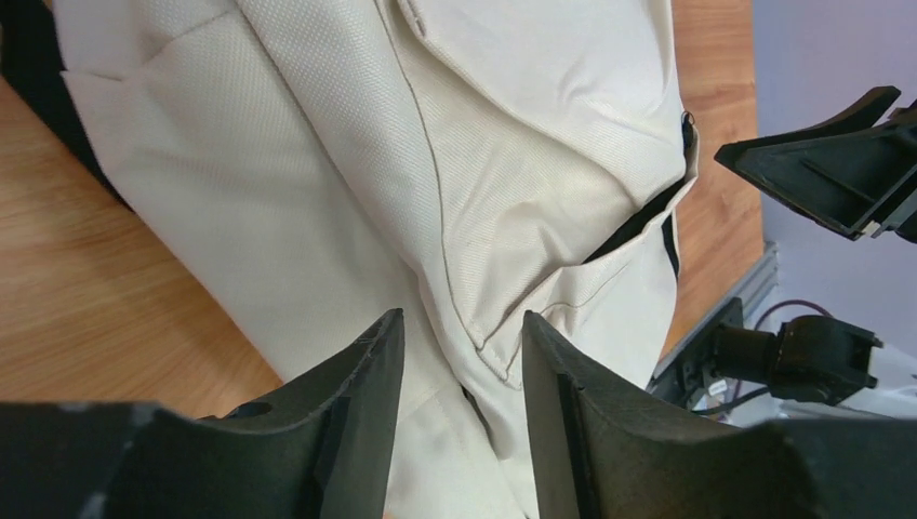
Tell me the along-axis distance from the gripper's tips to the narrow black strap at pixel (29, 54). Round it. 7 cm
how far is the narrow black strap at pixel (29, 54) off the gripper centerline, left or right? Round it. Left by 15 cm
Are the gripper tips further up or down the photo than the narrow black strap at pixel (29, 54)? Down
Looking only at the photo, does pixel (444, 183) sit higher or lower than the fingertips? Higher
